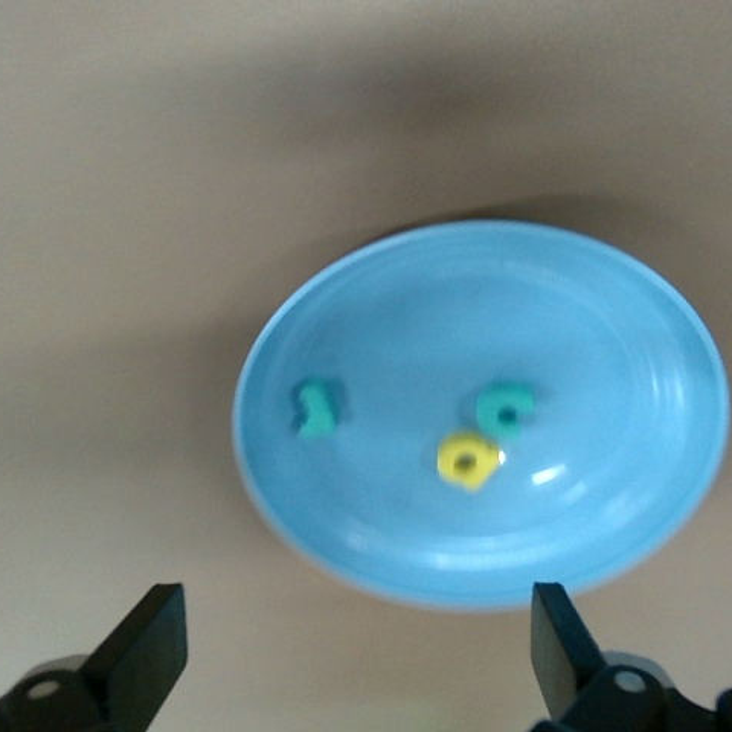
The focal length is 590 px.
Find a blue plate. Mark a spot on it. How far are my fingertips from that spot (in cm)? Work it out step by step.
Where the fingertips would meet: at (361, 596), depth: about 16.4 cm
Blue plate: at (482, 407), depth: about 24.8 cm
Forward = object depth - fingertip depth = 24.8 - 16.4 = 8.4 cm
Right of the fingertips: about 4.6 cm
Down from the fingertips: about -4.7 cm
Straight-line distance = sqrt(forward^2 + right^2 + down^2) = sqrt(8.4^2 + 4.6^2 + (-4.7)^2) = 10.7 cm
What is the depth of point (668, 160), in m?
0.201
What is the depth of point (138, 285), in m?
0.233
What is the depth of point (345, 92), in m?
0.193
